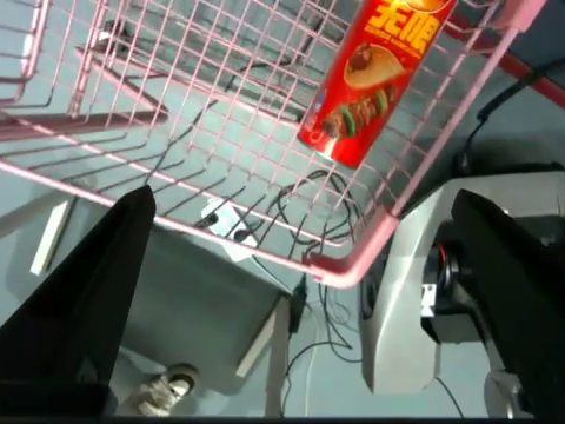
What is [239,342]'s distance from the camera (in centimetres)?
130.9

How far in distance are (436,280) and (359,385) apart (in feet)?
1.958

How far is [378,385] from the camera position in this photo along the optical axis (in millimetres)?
1007

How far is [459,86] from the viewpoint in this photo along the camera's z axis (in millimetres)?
933

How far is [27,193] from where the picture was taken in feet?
3.769

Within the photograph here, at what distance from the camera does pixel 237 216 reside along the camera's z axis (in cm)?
110.4

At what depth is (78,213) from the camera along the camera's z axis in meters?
1.161

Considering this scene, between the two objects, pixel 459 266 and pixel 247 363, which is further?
pixel 247 363

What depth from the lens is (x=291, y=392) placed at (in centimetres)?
136.8

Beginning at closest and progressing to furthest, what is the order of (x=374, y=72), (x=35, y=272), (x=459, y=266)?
(x=374, y=72) → (x=459, y=266) → (x=35, y=272)

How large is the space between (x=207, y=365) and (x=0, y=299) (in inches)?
29.95

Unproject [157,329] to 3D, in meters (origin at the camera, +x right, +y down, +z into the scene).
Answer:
(-0.428, 0.401, 1.307)

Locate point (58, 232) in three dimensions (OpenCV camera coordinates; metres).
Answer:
(-0.677, 0.062, 1.151)

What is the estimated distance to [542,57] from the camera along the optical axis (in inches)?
32.00

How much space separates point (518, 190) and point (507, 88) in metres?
0.224

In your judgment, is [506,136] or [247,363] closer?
[506,136]

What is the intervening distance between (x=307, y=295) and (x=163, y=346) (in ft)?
1.812

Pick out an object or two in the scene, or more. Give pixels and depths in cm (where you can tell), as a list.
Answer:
- red chip can [372, 77]: 32.5 cm
- pink wire cart [77, 153]
